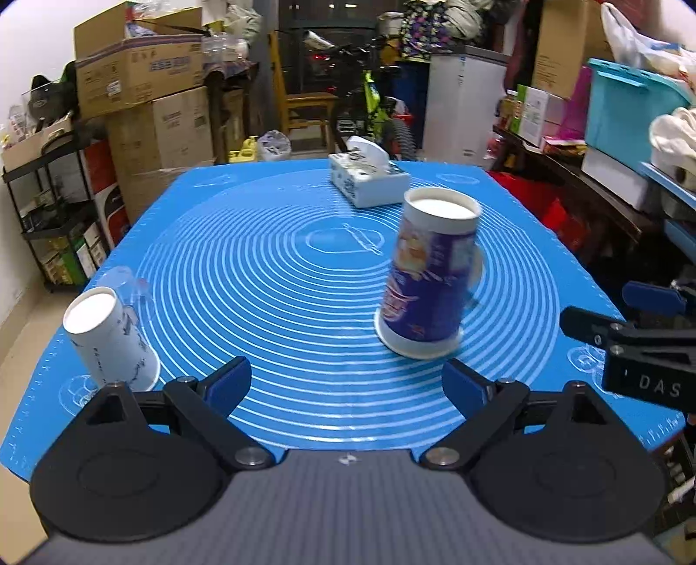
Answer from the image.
Query: Which one is less deep in the scene, the point at [402, 91] or the point at [158, 522]?
Result: the point at [158, 522]
Query: Distance from camera to the point at [122, 147] minus distance to the point at [606, 169]: what is it?
Result: 21.8 cm
Query: distance from camera to the point at [266, 156]?
Result: 174.8 cm
Query: Range to the point at [580, 401]?
Result: 7.6 cm
Query: How far does the point at [398, 95] lie from the point of view of this shot?
Result: 215.4 cm
Query: Quick check: how far is the point at [606, 169] from the point at [398, 95]?
Result: 191.4 cm
